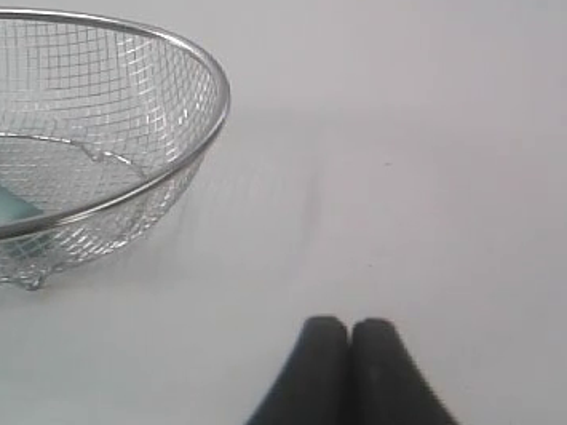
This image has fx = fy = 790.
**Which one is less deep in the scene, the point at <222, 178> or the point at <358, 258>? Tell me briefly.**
The point at <358, 258> is closer to the camera.

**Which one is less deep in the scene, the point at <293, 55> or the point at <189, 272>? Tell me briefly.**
The point at <189, 272> is closer to the camera.

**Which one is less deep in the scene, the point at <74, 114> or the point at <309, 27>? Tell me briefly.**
The point at <74, 114> is closer to the camera.

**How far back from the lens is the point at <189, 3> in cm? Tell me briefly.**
Looks like 62.4 centimetres.

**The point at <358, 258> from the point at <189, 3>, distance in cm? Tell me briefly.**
Approximately 33.3 centimetres.

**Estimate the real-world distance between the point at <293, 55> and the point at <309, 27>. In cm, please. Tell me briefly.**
Looks like 4.7 centimetres.

